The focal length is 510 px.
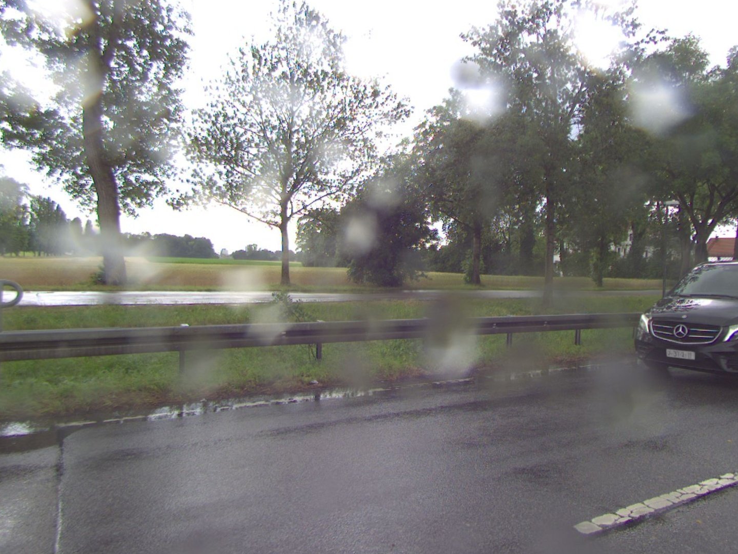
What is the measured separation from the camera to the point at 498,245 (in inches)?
3033

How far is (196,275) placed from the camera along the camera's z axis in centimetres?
2674

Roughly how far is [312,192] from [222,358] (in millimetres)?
19628

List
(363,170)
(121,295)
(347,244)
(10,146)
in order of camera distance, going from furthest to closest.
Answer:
(347,244) > (363,170) > (10,146) > (121,295)

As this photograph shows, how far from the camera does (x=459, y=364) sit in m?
8.06

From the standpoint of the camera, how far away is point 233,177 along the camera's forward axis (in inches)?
937

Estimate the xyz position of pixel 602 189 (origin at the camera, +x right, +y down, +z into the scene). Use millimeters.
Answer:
(9374, -3363, 20272)

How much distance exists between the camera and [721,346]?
7.85 meters

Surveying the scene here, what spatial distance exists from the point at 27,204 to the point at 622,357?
70.6 ft

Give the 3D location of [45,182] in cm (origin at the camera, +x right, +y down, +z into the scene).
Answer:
(-1376, -384, 2169)

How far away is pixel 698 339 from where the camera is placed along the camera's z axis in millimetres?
8195

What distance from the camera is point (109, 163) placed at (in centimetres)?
2299

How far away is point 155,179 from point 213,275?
20.9ft

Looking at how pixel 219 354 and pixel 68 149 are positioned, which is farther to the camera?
pixel 68 149

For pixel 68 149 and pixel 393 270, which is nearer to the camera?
pixel 68 149

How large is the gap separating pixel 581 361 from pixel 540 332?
2.78 metres

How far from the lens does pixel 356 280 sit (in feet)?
100

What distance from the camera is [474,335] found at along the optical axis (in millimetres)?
10672

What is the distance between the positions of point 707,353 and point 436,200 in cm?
2669

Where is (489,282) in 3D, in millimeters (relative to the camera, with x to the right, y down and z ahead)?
(7982, 370, 33652)

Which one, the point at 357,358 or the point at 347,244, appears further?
the point at 347,244

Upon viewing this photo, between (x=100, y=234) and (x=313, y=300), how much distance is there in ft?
35.8

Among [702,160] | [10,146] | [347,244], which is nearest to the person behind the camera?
[10,146]
